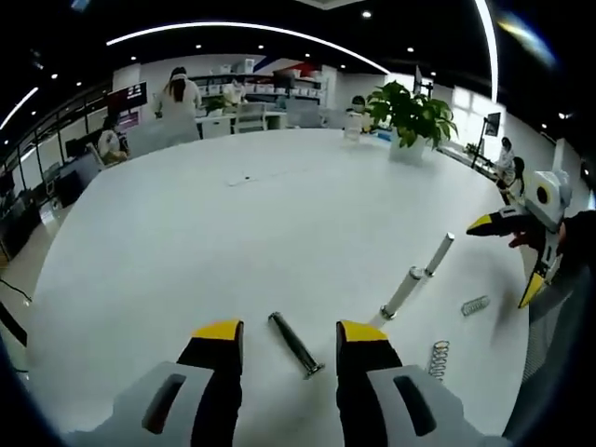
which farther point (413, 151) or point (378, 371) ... Point (413, 151).
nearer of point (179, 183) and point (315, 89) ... Point (179, 183).
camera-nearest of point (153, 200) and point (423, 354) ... Point (423, 354).
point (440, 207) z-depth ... 35.6 cm.
